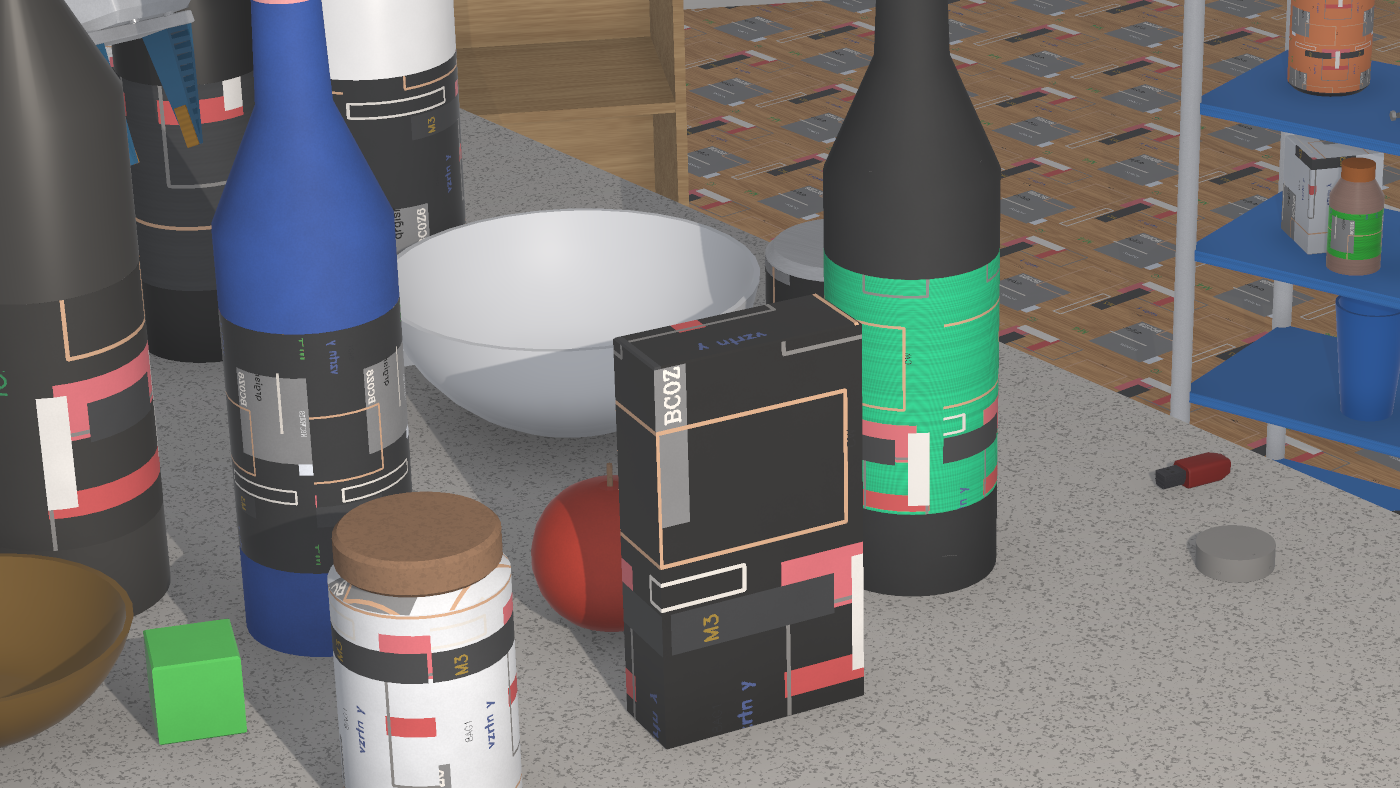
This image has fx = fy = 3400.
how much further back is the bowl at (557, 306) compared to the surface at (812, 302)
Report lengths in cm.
by 38 cm

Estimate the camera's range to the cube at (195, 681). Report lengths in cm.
138 cm.

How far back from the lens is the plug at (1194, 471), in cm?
Somewhere near 158 cm.

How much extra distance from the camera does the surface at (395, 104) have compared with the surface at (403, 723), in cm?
Around 40 cm, I think.

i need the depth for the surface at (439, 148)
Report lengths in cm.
171 cm or so.

